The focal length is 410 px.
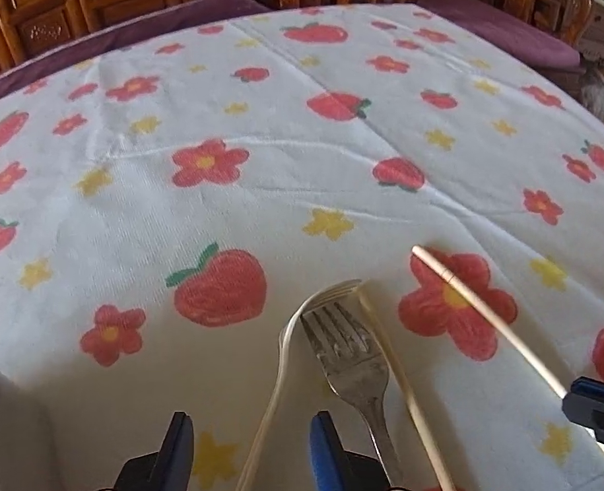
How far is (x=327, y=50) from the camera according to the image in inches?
16.22

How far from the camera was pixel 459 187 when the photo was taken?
26.3cm

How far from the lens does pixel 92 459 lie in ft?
0.466

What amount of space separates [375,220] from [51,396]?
202 millimetres

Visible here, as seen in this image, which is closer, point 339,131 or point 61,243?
point 61,243

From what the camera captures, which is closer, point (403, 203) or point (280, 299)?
point (280, 299)

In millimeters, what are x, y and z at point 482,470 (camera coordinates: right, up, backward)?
(83, -93, -145)

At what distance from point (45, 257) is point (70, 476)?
14.0cm

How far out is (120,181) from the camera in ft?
0.862

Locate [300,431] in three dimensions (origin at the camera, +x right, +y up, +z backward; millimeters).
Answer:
(0, -77, -156)

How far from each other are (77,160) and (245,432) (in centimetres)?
25.1

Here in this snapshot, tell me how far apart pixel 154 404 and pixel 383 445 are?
0.102m

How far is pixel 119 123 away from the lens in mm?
317

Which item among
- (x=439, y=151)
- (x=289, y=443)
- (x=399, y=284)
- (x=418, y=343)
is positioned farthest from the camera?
(x=439, y=151)

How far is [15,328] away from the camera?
18.5cm

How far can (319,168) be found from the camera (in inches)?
10.56

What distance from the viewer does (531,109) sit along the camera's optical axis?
1.175 ft

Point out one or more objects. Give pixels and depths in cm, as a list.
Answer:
- cream plastic fork (261, 441): 15.3 cm
- metal fork (353, 375): 15.7 cm
